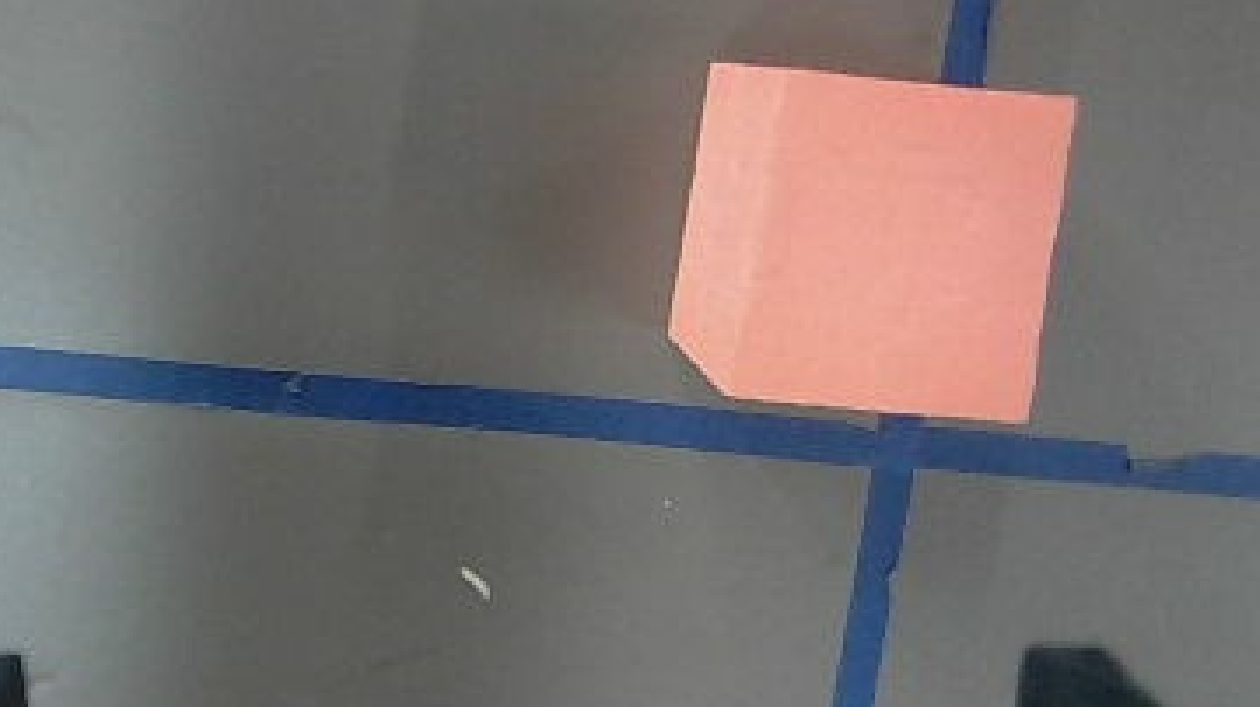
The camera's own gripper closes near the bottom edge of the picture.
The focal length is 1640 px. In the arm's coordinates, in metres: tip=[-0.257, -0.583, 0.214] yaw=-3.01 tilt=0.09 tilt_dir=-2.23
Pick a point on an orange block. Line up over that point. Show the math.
Orange block: at (873, 215)
Going straight down, the gripper lands at: (415, 331)
Error right in the picture ≈ 0.084 m
Error up in the picture ≈ 0.030 m
Picture right, in the arm's axes = (cos(yaw), sin(yaw)) = (cos(-3.01), sin(-3.01)) = (-0.991, -0.131)
Picture up, in the arm's axes = (-sin(yaw), cos(yaw)) = (0.131, -0.991)
Move = error right × picture right + error up × picture up = 0.084 × (-0.991, -0.131) + 0.030 × (0.131, -0.991) = (-0.079, -0.041) m
Target = tip + move = (-0.257, -0.583) + (-0.079, -0.041) = (-0.336, -0.624) m
Length of the move = √((-0.079)² + (-0.041)²) = 0.089 m
Already lined up (within 0.02 m)? 0.089 ≥ 0.02, so no
